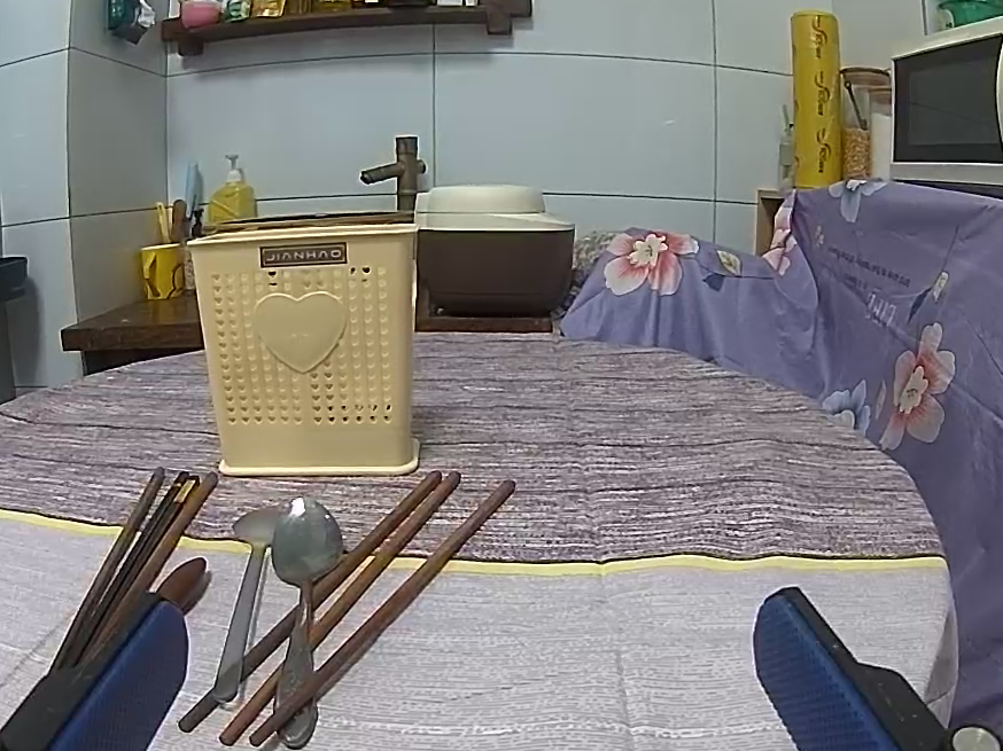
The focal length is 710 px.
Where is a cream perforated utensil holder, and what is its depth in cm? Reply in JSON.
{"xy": [304, 310], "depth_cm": 41.7}
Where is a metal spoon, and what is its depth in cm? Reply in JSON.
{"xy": [310, 542], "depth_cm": 33.0}
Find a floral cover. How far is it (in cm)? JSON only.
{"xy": [916, 314], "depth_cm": 78.5}
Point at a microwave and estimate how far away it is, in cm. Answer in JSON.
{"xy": [980, 92], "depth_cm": 72.6}
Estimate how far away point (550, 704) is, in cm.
23.7
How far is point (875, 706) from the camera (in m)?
0.072
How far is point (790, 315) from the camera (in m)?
1.010
